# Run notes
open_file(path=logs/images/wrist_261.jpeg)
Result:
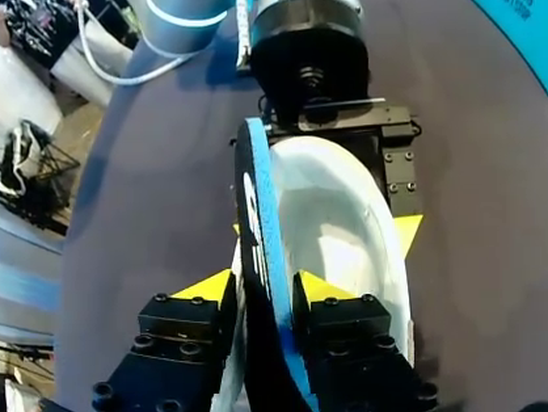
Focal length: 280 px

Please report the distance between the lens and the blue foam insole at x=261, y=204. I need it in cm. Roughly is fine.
11 centimetres
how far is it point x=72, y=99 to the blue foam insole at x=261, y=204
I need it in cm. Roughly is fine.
326 centimetres
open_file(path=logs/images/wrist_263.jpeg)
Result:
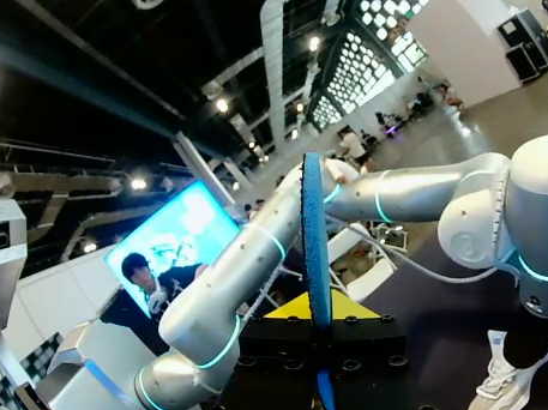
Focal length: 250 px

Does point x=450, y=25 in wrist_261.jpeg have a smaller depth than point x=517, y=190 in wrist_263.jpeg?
no
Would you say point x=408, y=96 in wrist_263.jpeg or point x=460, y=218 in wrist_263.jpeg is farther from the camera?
point x=408, y=96 in wrist_263.jpeg
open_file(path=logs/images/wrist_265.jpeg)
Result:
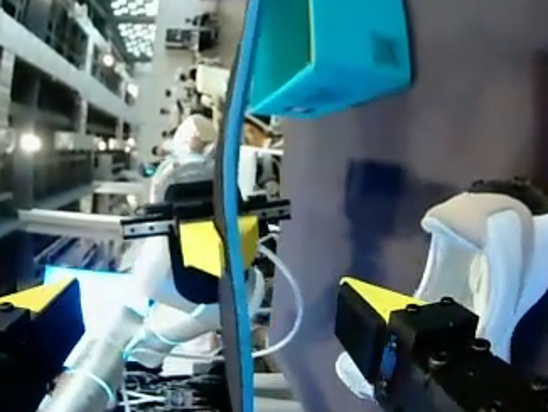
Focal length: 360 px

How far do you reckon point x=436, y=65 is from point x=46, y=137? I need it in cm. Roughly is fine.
816 centimetres
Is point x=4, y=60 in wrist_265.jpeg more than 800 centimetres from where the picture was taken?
no
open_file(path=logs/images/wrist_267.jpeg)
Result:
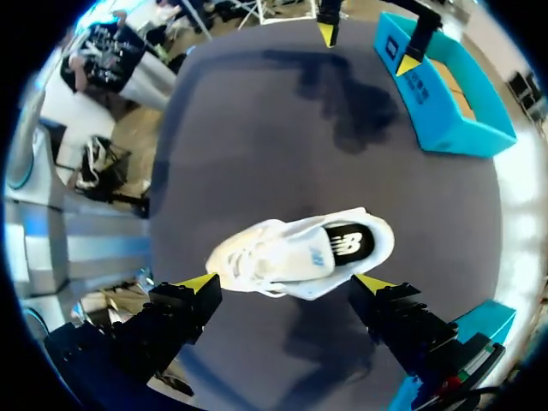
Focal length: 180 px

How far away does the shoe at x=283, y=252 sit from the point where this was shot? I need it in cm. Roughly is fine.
22 centimetres
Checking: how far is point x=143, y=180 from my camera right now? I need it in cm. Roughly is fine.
132 centimetres
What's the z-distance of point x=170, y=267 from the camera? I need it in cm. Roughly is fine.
34 centimetres
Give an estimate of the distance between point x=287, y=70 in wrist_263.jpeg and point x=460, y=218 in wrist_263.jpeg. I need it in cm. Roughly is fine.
753 centimetres
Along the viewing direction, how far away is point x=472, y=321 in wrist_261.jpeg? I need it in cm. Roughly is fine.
15 centimetres
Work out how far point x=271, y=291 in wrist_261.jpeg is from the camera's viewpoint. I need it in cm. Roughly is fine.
10 centimetres
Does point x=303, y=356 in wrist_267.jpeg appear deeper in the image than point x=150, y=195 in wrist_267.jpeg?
no
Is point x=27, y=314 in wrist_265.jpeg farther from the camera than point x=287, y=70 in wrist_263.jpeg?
no
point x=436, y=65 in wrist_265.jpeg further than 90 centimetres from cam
no
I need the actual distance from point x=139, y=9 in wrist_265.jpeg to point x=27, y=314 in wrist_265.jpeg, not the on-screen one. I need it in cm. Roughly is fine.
822 centimetres
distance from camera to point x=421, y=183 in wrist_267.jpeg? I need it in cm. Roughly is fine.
28 centimetres
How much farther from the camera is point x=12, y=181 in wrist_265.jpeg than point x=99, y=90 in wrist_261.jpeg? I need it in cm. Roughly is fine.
460 centimetres
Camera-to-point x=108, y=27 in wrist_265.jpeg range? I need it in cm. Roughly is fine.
660 centimetres
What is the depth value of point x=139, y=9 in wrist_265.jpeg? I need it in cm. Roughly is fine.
648 centimetres
